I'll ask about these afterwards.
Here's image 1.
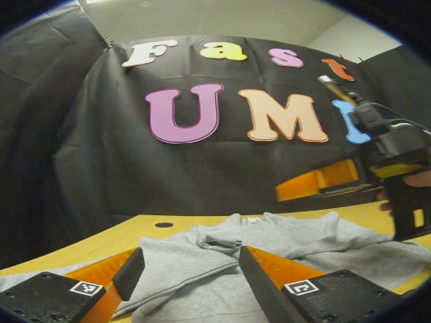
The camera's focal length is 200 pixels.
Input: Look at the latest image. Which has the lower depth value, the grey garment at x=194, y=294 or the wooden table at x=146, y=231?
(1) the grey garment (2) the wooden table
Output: 1
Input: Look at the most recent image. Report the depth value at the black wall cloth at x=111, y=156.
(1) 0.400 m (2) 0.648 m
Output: 2
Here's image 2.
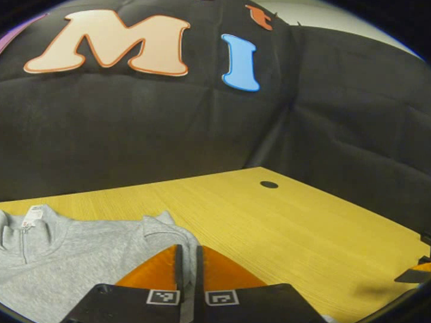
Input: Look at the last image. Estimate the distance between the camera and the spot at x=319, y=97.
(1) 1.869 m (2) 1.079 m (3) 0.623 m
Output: 3
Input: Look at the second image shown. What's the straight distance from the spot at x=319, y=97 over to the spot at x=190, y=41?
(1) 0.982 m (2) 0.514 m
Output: 2
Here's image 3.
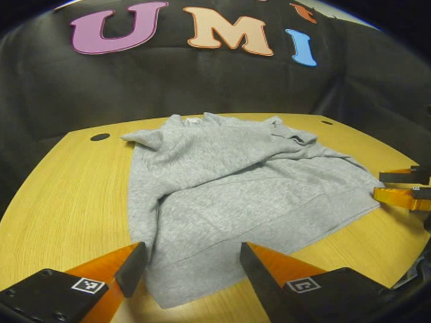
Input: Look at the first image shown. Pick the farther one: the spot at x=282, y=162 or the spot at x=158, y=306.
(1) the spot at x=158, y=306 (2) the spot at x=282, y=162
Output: 2
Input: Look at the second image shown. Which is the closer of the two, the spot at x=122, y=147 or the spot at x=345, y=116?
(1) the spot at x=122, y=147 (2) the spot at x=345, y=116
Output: 1
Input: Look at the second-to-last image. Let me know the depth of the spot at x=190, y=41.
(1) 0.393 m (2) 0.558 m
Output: 1
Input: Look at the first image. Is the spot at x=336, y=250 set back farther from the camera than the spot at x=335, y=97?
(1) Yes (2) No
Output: 2
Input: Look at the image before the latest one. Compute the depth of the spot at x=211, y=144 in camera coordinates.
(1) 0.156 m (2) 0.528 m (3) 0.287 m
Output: 2
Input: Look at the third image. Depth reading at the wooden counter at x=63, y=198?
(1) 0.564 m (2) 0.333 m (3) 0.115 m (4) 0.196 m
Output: 4
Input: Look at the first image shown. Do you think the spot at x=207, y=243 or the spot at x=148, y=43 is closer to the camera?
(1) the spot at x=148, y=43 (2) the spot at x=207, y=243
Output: 2
